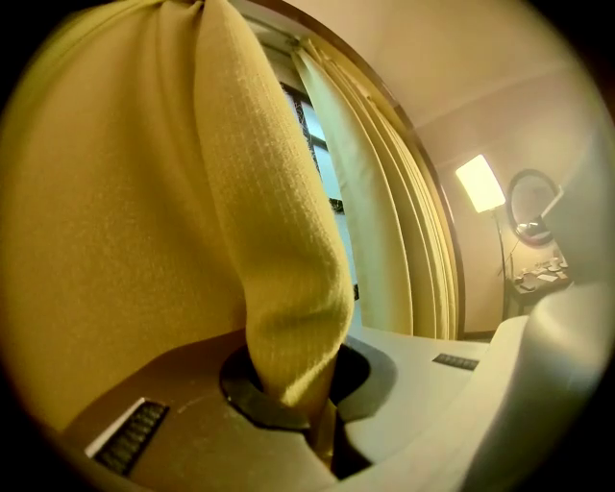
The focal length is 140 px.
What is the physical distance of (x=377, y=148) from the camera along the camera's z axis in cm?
23.5

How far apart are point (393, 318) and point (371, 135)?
0.337 metres

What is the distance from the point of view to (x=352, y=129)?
0.227 meters

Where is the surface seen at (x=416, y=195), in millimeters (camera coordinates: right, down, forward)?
(313, -135, 341)

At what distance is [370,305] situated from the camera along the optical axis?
22.6 cm

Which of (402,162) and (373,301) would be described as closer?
(373,301)

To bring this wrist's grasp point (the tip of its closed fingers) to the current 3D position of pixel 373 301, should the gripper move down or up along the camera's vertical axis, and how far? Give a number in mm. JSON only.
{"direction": "down", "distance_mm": 44}

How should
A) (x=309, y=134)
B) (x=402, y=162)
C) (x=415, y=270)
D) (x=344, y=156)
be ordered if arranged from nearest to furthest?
(x=415, y=270), (x=344, y=156), (x=402, y=162), (x=309, y=134)

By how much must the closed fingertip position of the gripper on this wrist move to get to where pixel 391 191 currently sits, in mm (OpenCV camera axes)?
(143, -144, 116)

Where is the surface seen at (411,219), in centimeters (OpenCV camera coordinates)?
(18.1, -4.0, 21.4)

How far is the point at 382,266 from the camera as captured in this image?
0.204 m

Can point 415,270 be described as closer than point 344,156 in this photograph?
Yes

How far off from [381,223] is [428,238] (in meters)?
0.246

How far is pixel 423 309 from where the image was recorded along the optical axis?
0.615 feet

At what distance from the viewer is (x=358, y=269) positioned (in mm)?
250

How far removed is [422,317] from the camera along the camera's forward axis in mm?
186

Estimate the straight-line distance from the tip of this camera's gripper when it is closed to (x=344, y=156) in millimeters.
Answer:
274

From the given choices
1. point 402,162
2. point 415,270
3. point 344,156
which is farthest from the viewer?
point 402,162

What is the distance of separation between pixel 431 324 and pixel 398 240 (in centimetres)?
16.0

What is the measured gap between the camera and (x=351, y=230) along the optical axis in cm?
26.3

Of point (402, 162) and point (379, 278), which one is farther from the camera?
point (402, 162)

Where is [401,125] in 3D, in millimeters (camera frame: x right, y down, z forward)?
(783, -970, 864)

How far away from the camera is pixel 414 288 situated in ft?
0.652

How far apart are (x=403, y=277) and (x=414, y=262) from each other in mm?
47

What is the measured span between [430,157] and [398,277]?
1587mm

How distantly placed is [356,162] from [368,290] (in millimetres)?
225
